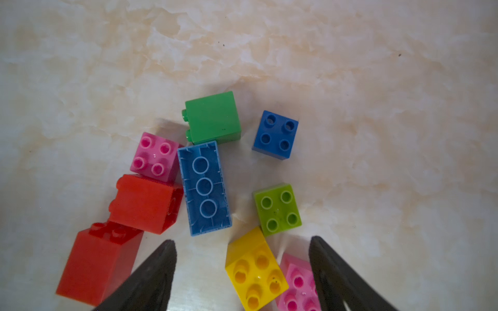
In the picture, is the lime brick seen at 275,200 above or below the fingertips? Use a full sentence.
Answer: The lime brick seen at 275,200 appears above the fingertips in the picture.
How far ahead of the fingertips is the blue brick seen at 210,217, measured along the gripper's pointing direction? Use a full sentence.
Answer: Along where the gripper points, the separation between its tips and the blue brick seen at 210,217 is 36 mm.
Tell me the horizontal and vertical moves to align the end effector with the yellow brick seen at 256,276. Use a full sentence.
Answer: In the wrist camera view, aligning the jaws with the yellow brick seen at 256,276 takes a move of 9 mm right and 36 mm down.
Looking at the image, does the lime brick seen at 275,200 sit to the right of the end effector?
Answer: Yes
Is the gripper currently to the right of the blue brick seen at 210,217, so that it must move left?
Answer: Yes
